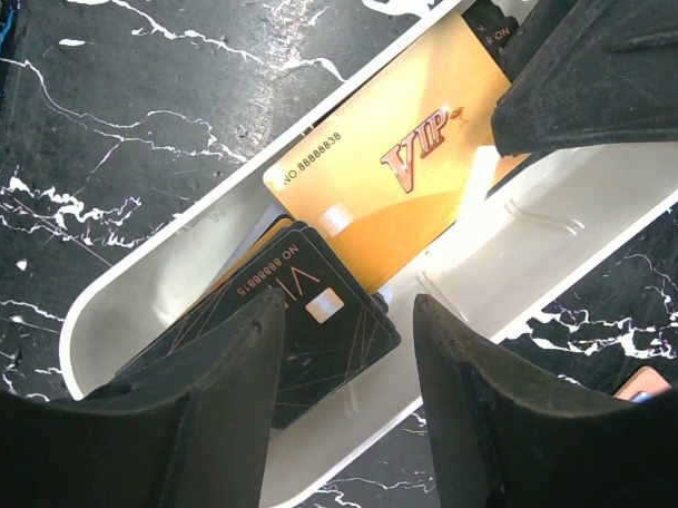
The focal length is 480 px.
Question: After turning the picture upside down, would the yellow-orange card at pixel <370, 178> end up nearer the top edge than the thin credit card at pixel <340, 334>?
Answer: no

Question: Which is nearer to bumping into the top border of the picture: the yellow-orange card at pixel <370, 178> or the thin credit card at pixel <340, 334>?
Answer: the yellow-orange card

